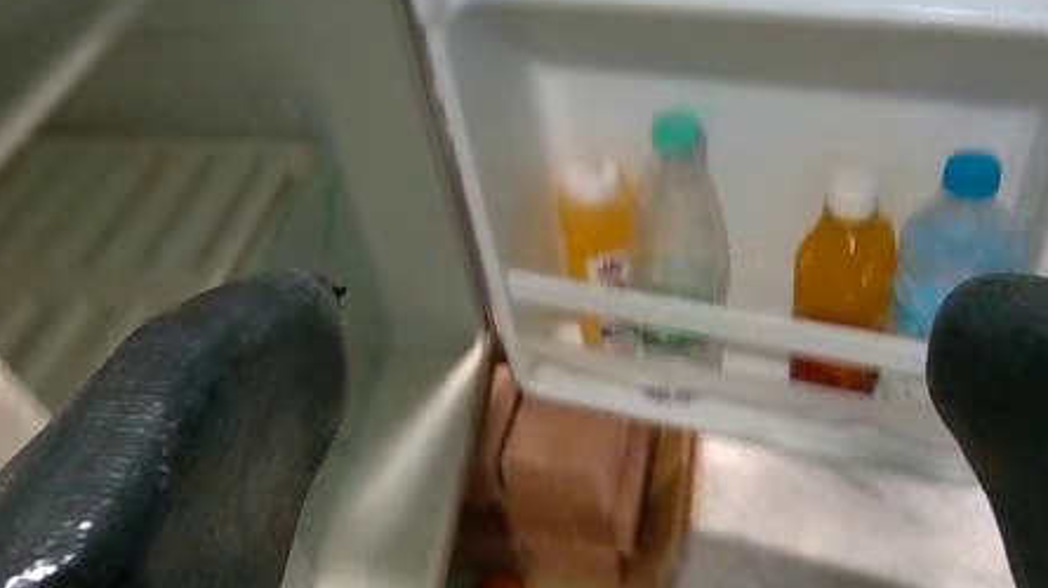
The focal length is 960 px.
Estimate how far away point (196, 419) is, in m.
0.07
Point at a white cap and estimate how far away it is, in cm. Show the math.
Pixel: (589, 179)
Edges: (561, 182), (620, 182)
Apparent size = 620 - 561 = 59 px
True size ≈ 3.9 cm
Depth = focal length × true size / apparent size = 960 × 3.9 / 59 = 63.5 cm
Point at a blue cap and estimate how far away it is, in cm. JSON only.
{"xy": [971, 172], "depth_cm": 50.0}
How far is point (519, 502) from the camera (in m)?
0.80
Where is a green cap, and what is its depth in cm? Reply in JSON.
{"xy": [679, 128], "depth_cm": 56.1}
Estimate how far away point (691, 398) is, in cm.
67.5
